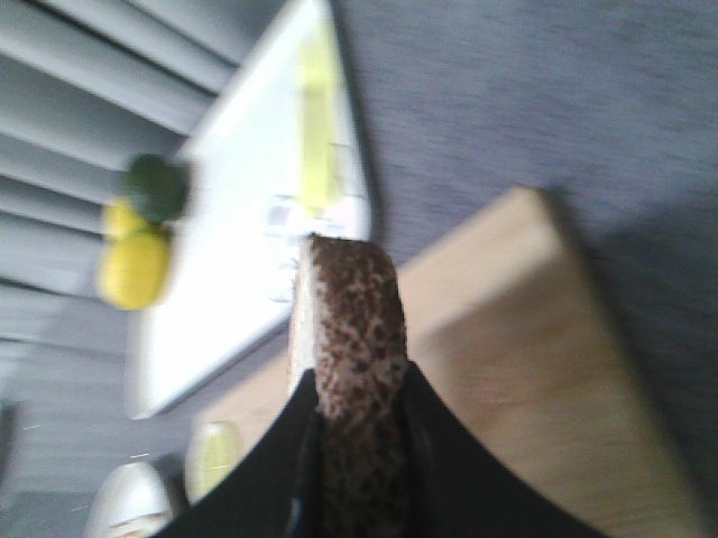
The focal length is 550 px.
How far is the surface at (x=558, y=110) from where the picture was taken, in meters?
Depth: 0.263 meters.

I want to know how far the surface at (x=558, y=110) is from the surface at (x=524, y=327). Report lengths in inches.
About 4.2 inches, straight-line.

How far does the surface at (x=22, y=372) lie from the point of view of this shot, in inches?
Roughly 41.3 inches from the viewpoint.

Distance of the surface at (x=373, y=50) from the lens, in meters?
Estimated at 0.405 meters.

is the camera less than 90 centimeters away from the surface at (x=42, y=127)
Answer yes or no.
Yes

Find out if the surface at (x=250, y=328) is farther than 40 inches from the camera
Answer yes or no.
No

